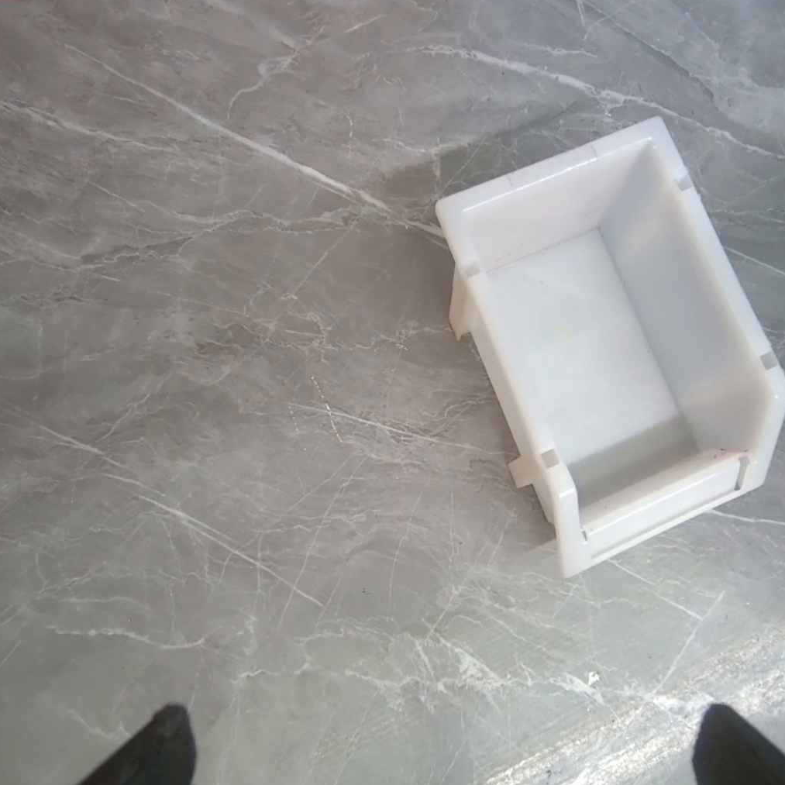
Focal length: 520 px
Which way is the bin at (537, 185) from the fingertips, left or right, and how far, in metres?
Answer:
0.040 metres right
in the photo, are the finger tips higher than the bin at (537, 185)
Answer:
no
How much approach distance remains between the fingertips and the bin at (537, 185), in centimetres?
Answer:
21.6 centimetres
